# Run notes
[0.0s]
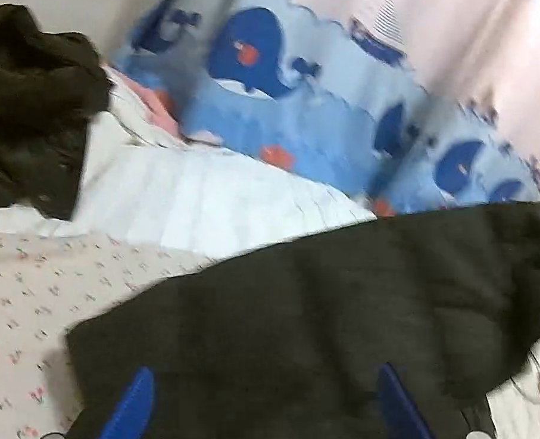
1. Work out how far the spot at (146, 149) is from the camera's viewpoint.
Looks like 28 inches.
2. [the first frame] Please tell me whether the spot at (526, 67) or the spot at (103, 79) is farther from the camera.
The spot at (526, 67) is farther.
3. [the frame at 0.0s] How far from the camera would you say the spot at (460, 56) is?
About 38 inches.
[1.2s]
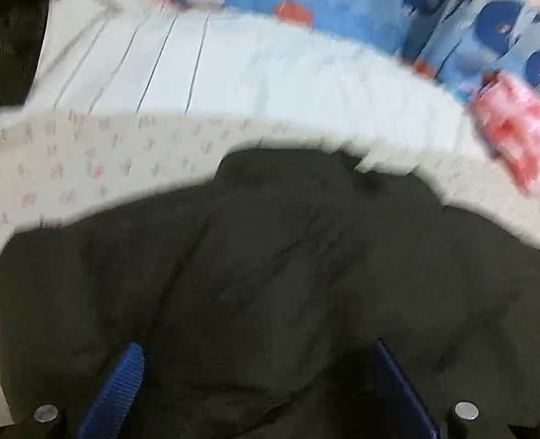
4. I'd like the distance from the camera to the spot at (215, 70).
Looks like 17 inches.
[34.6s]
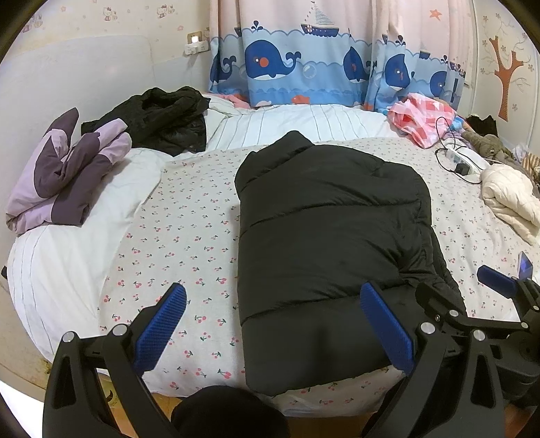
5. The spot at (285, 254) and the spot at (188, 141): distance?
The distance is about 27 inches.
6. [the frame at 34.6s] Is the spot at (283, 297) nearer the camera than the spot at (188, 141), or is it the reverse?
The spot at (283, 297), by the look of it.
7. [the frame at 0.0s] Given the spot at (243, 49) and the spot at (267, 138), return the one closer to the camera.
the spot at (243, 49)
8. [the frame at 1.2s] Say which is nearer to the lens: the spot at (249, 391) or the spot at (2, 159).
The spot at (249, 391) sits closer.
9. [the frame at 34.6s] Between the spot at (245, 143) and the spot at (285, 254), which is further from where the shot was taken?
Looks like the spot at (245, 143).
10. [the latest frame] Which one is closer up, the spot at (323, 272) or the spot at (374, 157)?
the spot at (323, 272)
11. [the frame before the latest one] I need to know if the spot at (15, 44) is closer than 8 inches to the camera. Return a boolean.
false
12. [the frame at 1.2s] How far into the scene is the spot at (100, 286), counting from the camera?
Around 6 inches.
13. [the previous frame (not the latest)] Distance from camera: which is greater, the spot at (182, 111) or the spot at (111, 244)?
Probably the spot at (182, 111).
